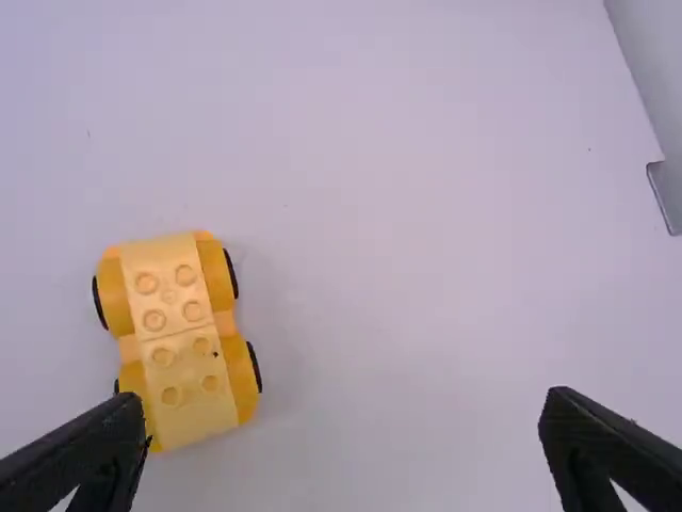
Relative to the end effector, the yellow car at pixel [164, 292] falls on the left.
